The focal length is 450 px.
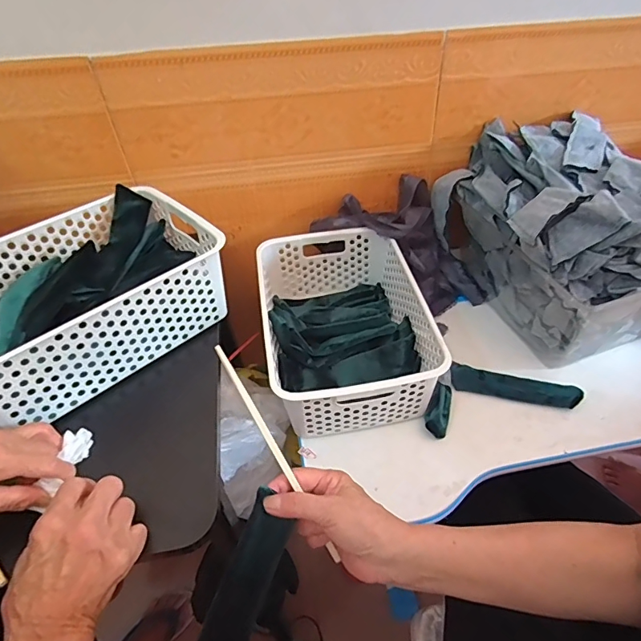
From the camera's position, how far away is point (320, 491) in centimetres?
39.6

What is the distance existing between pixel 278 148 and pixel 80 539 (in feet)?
1.829

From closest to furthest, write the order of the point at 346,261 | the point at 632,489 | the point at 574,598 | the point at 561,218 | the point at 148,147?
the point at 574,598
the point at 561,218
the point at 148,147
the point at 346,261
the point at 632,489

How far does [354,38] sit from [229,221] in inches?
12.64

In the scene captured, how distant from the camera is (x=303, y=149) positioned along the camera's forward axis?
2.287 feet

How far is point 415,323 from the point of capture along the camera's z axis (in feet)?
2.014

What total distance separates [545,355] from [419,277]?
8.95 inches

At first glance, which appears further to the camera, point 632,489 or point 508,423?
point 632,489

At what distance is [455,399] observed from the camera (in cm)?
59.9

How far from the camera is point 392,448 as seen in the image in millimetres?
549

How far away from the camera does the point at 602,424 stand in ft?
1.891

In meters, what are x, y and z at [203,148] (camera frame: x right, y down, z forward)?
(-0.168, -0.248, 0.672)

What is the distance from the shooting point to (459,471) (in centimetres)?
53.2

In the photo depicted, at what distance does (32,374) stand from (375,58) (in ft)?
1.869

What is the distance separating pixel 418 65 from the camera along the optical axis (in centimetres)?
64.2

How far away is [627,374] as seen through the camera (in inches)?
25.10

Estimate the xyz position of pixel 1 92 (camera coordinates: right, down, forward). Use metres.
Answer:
(-0.400, -0.285, 0.599)

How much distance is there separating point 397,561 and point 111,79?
2.128 feet

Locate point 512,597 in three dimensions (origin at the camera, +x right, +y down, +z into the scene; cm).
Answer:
(16.1, 23.3, 36.2)

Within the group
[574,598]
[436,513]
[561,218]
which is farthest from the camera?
[561,218]

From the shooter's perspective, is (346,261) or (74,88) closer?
(74,88)

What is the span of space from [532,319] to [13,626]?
656mm

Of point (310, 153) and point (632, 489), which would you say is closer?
point (310, 153)
